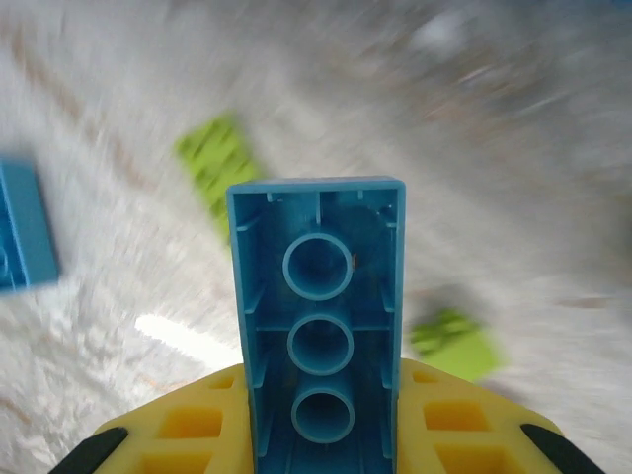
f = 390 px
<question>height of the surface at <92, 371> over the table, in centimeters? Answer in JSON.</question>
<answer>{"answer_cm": 0.0}</answer>
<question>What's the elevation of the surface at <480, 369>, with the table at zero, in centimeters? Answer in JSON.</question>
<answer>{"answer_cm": 3.2}</answer>
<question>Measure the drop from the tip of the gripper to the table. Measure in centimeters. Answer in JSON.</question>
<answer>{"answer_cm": 9.9}</answer>
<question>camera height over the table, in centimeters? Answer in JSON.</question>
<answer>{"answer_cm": 19.2}</answer>
